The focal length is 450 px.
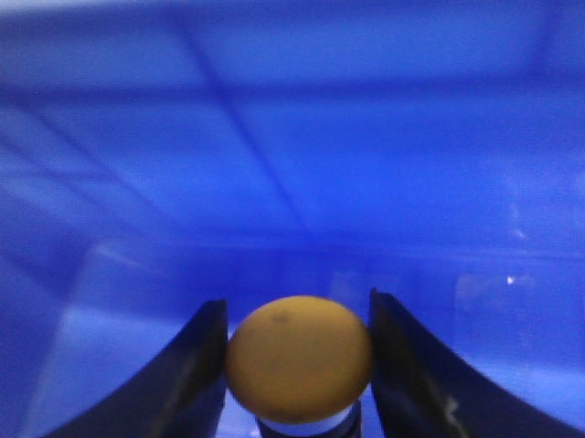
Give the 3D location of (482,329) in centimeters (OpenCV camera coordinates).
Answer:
(7.3, 4.7, 17.7)

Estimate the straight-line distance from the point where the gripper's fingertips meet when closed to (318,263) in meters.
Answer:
0.086

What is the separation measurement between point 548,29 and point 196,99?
7.3 centimetres

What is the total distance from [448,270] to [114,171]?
0.135 metres

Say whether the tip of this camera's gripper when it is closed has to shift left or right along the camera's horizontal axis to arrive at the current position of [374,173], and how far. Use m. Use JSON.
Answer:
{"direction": "right", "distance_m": 0.022}

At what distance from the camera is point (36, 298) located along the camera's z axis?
0.215m

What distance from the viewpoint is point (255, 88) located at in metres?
0.100

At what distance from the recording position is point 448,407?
68 millimetres

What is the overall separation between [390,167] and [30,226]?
0.529 ft

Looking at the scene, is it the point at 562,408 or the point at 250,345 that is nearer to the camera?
the point at 250,345

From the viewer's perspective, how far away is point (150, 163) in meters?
0.143

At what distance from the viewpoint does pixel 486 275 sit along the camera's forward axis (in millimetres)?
183

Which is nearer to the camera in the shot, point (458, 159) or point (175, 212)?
point (458, 159)

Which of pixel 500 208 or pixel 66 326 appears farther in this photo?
pixel 66 326

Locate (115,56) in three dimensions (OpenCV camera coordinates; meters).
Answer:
(-0.038, -0.033, 0.096)

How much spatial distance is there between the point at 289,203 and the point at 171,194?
0.145 feet

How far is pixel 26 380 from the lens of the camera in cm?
21.1

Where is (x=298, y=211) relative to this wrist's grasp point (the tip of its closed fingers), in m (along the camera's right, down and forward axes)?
(0.000, -0.031, 0.047)

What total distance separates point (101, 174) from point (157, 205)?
28 millimetres

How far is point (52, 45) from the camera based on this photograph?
0.095 m

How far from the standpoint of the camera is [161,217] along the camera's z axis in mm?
190

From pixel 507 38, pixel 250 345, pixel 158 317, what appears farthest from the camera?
pixel 158 317

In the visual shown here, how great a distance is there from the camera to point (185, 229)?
0.202 metres

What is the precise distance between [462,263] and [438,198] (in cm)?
5.7

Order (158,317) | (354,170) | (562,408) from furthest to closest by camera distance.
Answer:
(158,317), (562,408), (354,170)

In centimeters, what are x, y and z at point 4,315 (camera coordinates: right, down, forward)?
(-12.9, 4.7, 19.9)

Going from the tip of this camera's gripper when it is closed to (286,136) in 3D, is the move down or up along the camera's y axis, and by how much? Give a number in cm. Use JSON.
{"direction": "up", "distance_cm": 5.1}
